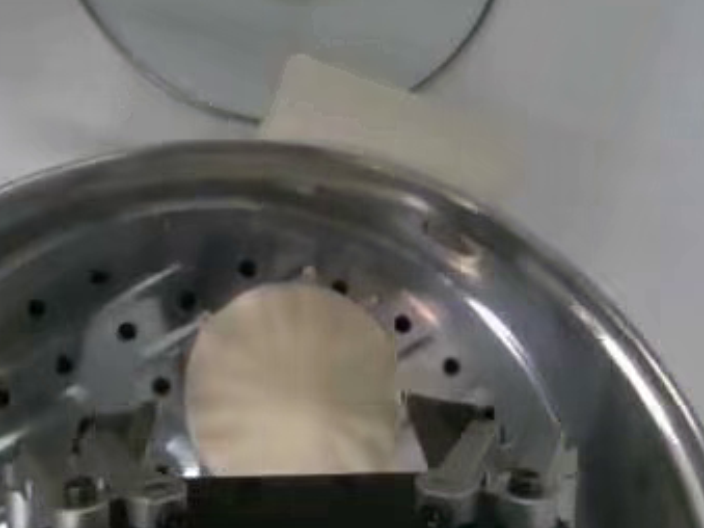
- Tell me: point (484, 186) or point (250, 231), which is nearer the camera?
- Point (250, 231)
- Would you say point (9, 256) sits under 20 centimetres away from the camera? Return a boolean.
- False
- Say which is nearer to the lens: point (667, 393) or point (67, 32).
- Point (667, 393)
- Need depth of point (206, 3) from the camera. [centimeters] Roughly is fine. Write numbers in words.
- Forty-one centimetres
- Work out how far point (696, 5) is from the camera's viewpoint. [centimeters] Roughly is fine. Write numbers in words.
- Forty-nine centimetres
- If you stretched a string from point (667, 393) straight to point (206, 3), how long would it be? [centimeters] Roughly is fine. Write numbers in words.
- Thirty-three centimetres
- Distance between point (696, 5) and point (250, 231) please
[centimeters] Roughly is fine. Write numbers in words.
- Thirty-nine centimetres
